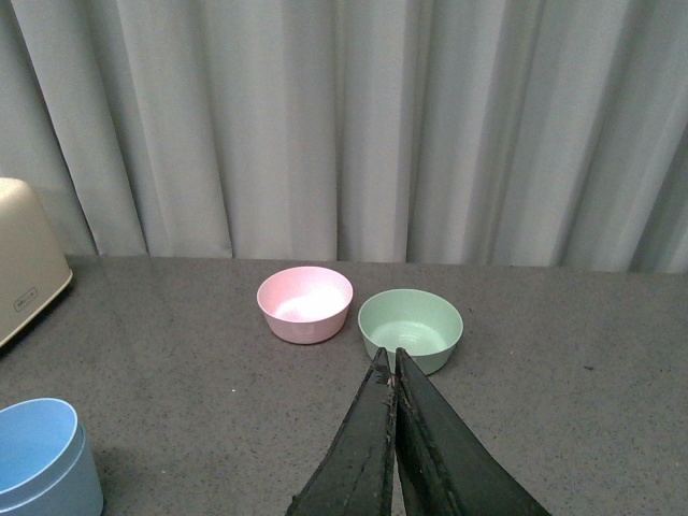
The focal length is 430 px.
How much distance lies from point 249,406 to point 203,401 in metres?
0.051

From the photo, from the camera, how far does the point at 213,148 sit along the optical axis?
0.624 metres

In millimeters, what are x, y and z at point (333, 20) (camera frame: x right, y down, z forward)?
(-14, -309, 542)

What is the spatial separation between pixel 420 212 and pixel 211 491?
48.8cm

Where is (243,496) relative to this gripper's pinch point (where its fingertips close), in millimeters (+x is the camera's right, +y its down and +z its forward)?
(-93, 175, 259)

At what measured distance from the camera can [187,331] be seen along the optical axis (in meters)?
0.546

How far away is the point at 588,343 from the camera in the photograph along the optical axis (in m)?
0.525

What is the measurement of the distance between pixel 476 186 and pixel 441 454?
61.9cm

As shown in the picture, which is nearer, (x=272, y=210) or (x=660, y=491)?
(x=660, y=491)

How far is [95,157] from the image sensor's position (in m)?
0.609

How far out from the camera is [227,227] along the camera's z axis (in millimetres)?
699

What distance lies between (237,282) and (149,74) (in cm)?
30.2

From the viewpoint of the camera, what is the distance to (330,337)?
533mm

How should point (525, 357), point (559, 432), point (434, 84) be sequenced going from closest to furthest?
point (559, 432)
point (525, 357)
point (434, 84)

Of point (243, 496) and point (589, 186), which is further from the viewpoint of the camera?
point (589, 186)

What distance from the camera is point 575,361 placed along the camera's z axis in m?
0.497

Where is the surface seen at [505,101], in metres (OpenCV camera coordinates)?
(0.224, -0.225, 0.591)

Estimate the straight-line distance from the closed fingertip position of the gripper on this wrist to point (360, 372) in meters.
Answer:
0.396

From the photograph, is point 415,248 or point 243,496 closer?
point 243,496

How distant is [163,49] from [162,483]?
496 millimetres

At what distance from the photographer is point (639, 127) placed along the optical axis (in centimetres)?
58.4

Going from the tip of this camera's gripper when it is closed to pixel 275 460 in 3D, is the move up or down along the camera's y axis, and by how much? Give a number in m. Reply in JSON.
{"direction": "down", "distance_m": 0.158}

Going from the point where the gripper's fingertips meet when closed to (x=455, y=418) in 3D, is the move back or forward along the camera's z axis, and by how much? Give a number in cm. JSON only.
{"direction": "back", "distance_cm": 2.4}

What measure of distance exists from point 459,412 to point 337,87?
1.447 feet

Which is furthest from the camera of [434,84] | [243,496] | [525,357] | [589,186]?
[589,186]

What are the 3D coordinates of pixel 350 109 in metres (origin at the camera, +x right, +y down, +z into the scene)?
(0.009, -0.216, 0.599)

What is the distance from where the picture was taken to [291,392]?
459 mm
